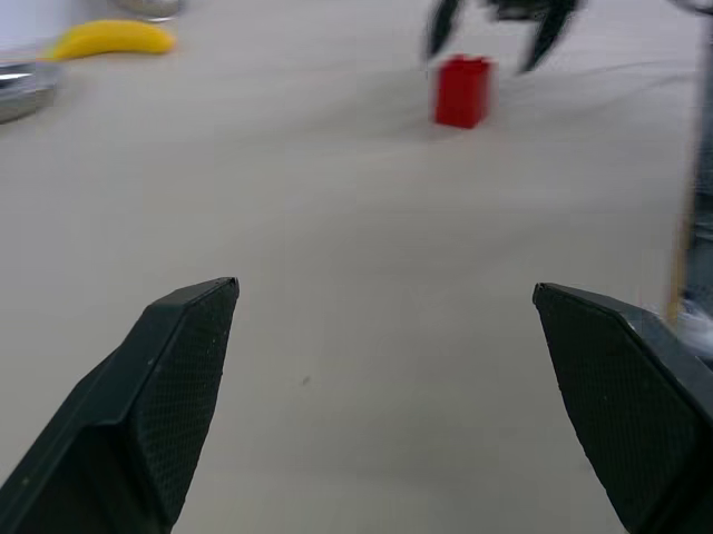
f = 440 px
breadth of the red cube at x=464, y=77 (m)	0.037
